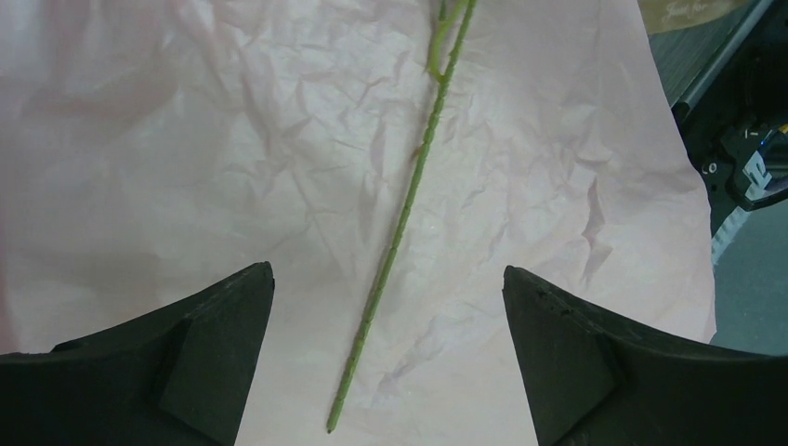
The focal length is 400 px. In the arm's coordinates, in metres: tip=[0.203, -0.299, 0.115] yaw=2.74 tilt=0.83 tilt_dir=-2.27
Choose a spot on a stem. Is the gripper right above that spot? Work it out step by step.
Stem: pixel (444, 79)
Going straight down, the gripper lands at: (338, 240)
Offset right in the picture ≈ 0.062 m
Offset up in the picture ≈ 0.096 m
Picture right, in the arm's axes = (cos(yaw), sin(yaw)) = (cos(2.74), sin(2.74)) = (-0.920, 0.391)
Picture up, in the arm's axes = (-sin(yaw), cos(yaw)) = (-0.391, -0.920)
Move = offset right × picture right + offset up × picture up = 0.062 × (-0.920, 0.391) + 0.096 × (-0.391, -0.920) = (-0.095, -0.064) m
Target = tip + move = (0.203, -0.299) + (-0.095, -0.064) = (0.108, -0.363) m
Distance to move = √((-0.095)² + (-0.064)²) = 0.115 m
Lined up (within 0.02 m)? 0.115 ≥ 0.02, so no
